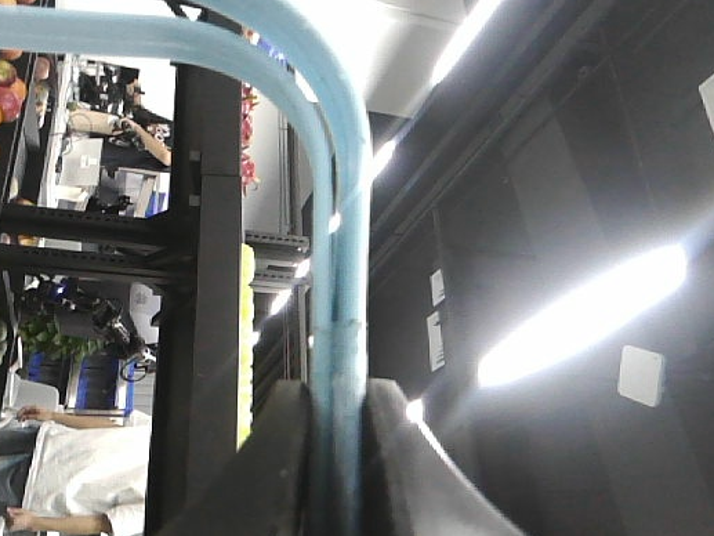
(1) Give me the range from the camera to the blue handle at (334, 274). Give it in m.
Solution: 0.13 meters
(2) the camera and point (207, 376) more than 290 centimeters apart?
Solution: no
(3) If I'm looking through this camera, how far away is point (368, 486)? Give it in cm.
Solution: 10 centimeters
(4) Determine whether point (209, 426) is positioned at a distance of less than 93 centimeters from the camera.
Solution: no
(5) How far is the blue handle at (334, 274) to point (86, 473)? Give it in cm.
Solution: 277 centimeters
